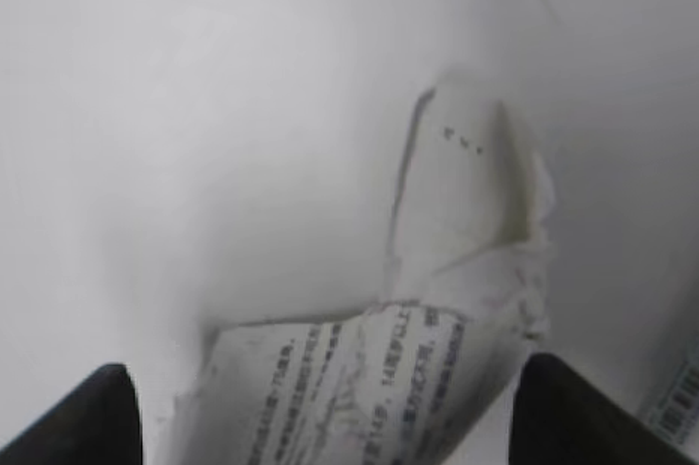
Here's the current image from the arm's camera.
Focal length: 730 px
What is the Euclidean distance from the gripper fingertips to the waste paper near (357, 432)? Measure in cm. 1.5
